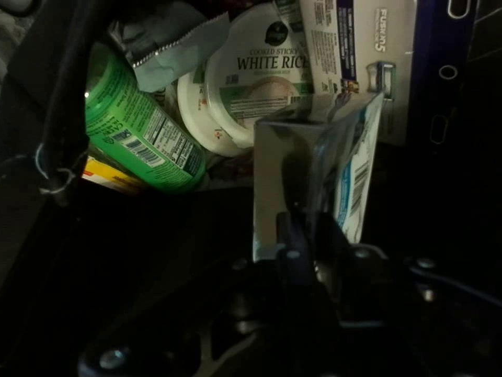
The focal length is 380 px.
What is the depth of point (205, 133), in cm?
39.8
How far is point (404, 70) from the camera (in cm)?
29.1
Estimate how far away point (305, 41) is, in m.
0.35
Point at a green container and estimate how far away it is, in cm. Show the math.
Pixel: (133, 131)
Endpoints: (104, 152), (157, 104)
Apparent size = √((157 - 104)² + (152 - 104)²) = 72 px
Physical size ≈ 6.1 cm
Distance = focal length × physical size / apparent size = 380 × 6.1 / 72 = 32.2 cm
